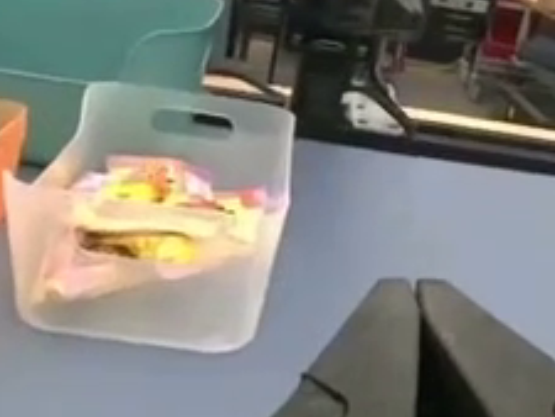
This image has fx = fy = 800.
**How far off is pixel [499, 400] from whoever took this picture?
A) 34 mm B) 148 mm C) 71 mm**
C

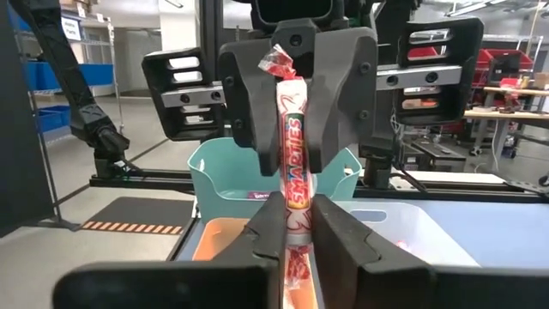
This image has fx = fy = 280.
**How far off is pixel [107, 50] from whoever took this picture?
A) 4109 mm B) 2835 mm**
A

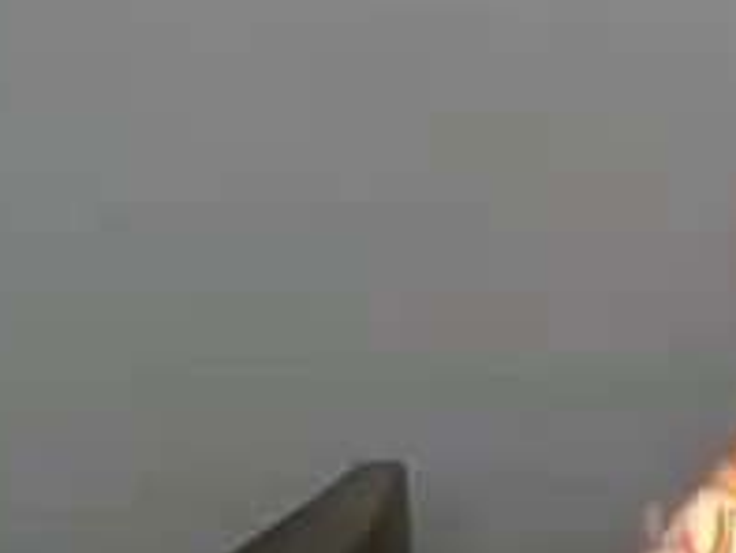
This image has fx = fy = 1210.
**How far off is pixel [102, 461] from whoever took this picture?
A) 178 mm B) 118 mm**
B

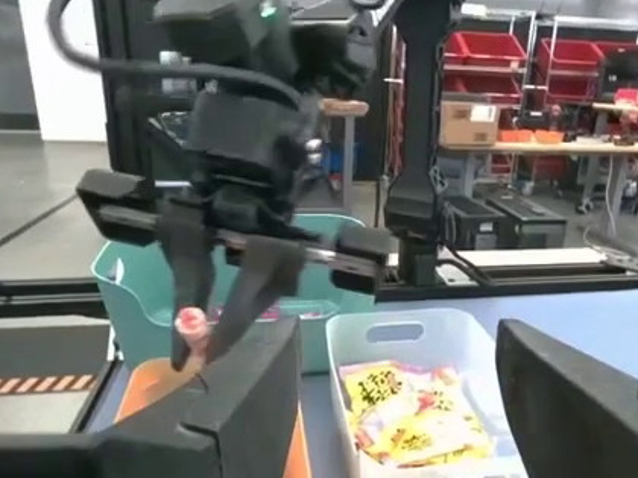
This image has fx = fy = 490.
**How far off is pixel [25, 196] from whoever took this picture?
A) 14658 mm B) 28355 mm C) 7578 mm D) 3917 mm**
D

